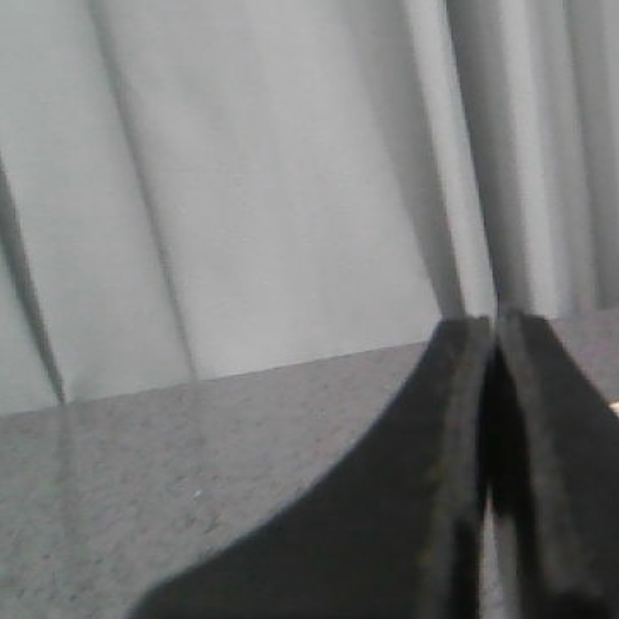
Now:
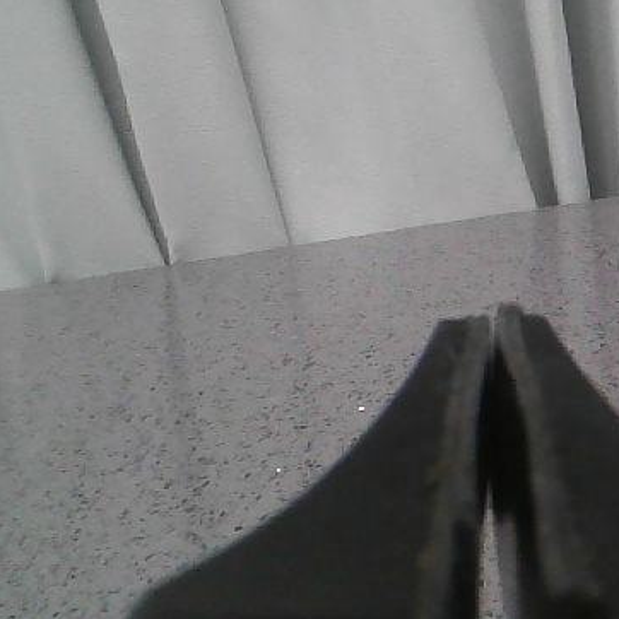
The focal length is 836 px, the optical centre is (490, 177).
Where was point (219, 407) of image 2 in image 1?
[115, 583]
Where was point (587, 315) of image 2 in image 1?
hidden
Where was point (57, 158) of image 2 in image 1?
out of view
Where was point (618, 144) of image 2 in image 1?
[526, 269]
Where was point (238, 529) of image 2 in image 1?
out of view
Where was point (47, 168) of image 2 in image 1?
out of view
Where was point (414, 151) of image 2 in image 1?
[325, 281]
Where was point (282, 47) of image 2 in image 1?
[191, 178]
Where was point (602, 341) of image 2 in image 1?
hidden
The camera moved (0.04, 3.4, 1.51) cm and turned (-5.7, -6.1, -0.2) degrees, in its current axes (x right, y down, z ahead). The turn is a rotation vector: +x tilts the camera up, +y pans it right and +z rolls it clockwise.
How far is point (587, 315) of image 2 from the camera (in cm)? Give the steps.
Same point in image 1: hidden, so can't triangulate
Estimated depth ≈ 43.8 cm
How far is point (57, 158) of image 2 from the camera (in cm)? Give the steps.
Same point in image 1: out of view, so can't triangulate
Estimated depth ≈ 59.0 cm
